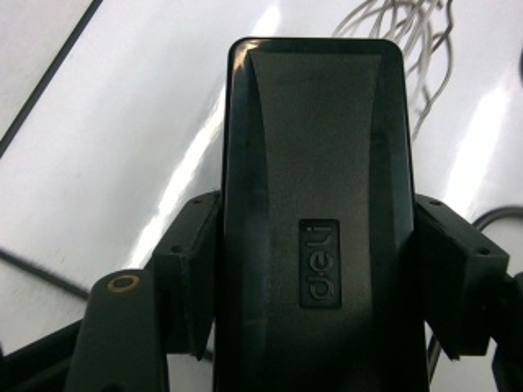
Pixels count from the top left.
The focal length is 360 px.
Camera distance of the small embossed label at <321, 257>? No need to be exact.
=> I'd estimate 8 cm.
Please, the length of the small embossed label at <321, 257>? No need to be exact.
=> Somewhere around 2 cm.
